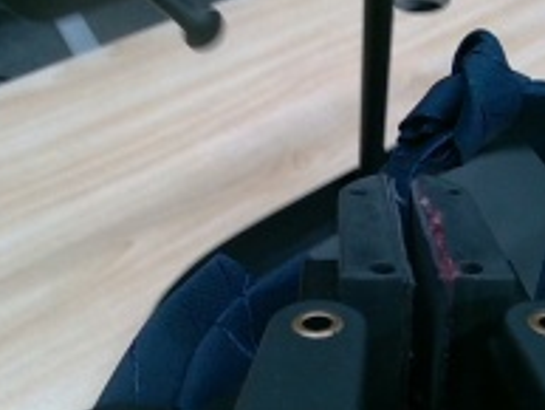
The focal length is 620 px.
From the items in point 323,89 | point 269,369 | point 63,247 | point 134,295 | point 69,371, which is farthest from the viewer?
point 323,89

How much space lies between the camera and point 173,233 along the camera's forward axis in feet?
1.092

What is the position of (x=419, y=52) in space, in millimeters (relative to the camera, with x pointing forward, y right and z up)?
(413, 102, 105)

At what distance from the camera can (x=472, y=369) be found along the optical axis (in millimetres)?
78

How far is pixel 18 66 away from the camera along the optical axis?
1.522 metres

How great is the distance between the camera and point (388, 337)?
0.261ft

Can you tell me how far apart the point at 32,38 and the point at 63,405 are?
58.84 inches

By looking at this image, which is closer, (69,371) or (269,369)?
(269,369)

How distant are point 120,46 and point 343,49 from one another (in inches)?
6.23

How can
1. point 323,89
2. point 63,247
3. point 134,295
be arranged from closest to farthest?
1. point 134,295
2. point 63,247
3. point 323,89

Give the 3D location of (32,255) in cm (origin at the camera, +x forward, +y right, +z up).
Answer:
(33.2, -12.3, -2.6)

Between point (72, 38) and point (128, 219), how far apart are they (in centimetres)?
131.3

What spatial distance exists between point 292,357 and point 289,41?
391 millimetres

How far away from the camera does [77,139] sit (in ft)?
1.267

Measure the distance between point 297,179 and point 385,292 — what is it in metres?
0.272

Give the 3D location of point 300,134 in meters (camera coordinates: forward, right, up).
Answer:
(0.372, 0.018, 0.043)

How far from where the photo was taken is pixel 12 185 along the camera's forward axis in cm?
36.7

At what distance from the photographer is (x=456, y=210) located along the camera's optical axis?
0.310 feet

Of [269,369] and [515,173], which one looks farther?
[515,173]

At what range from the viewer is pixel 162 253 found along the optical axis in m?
0.325

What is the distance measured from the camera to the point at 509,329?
68 millimetres

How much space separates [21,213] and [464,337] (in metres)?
0.319

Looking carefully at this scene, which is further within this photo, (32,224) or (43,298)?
(32,224)
